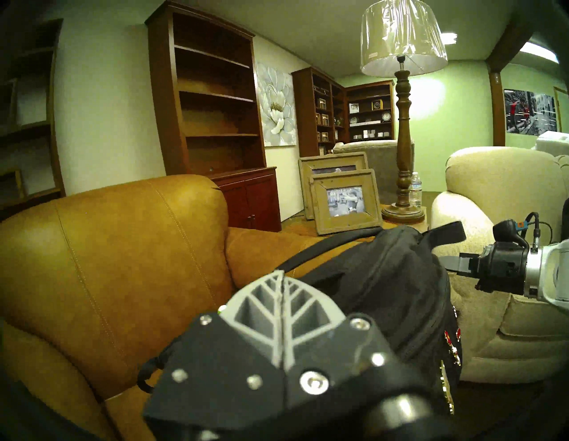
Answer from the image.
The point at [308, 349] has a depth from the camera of 65 millimeters.
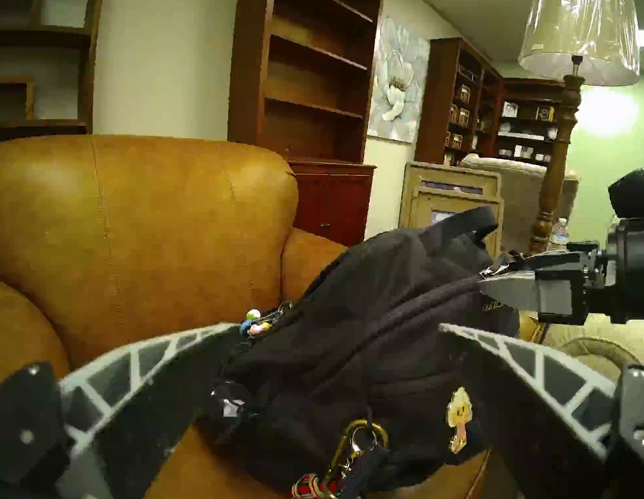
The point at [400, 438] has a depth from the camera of 243 millimeters.
